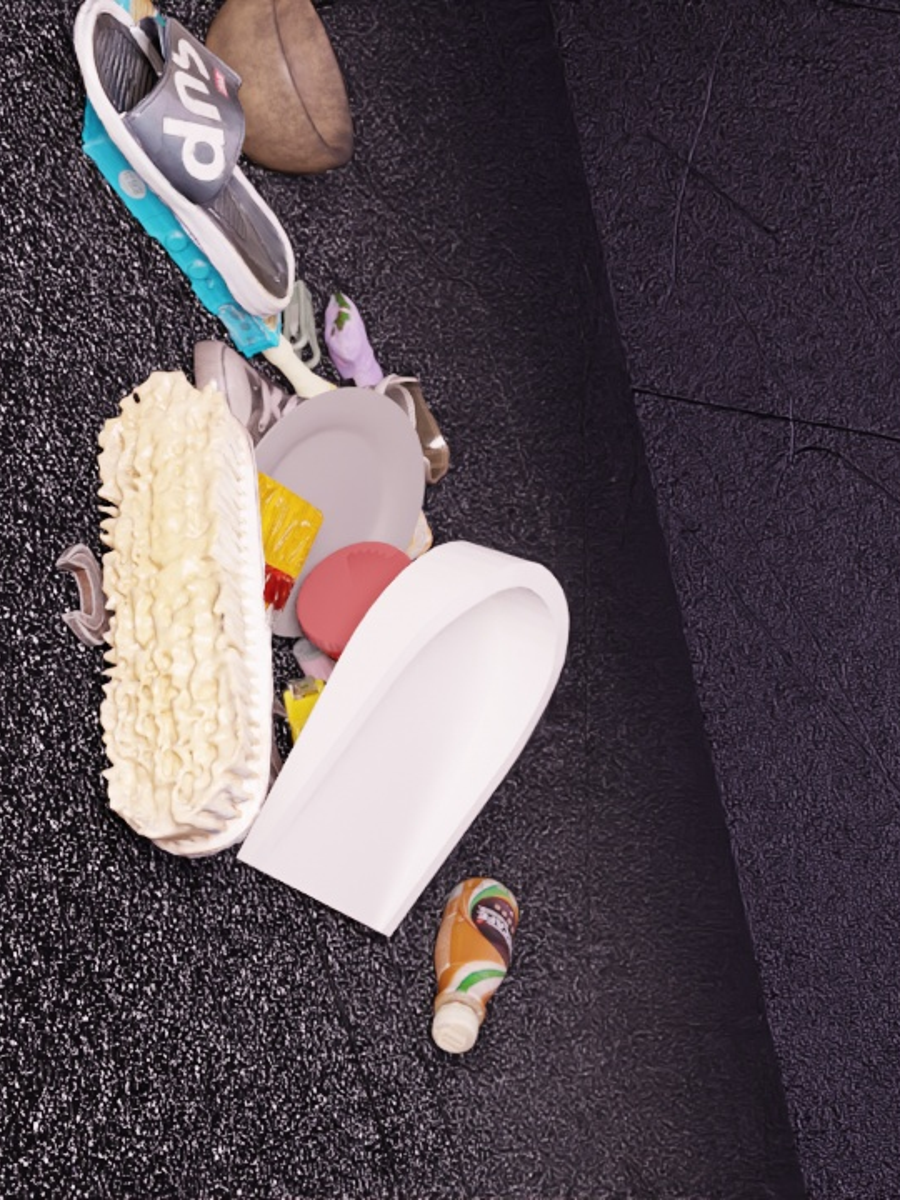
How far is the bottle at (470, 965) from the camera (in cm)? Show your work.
Opposite edges: (486, 877), (454, 1053)
Real span across the view ≈ 13.9 cm
Span in pixels = sqrt((486 - 454)^2 + (1053 - 877)^2) = 179 px
Focal length ≈ 1530 px
Depth = focal length * real span / span in pixels = 1530 * 13.9 / 179 = 118.8 cm
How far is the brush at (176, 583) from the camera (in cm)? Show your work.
Opposite edges: (179, 372), (179, 856)
Real span across the view ≈ 26.0 cm
Span in pixels = 856 - 372 = 484 px
Depth = focal length * real span / span in pixels = 1530 * 26.0 / 484 = 82.2 cm
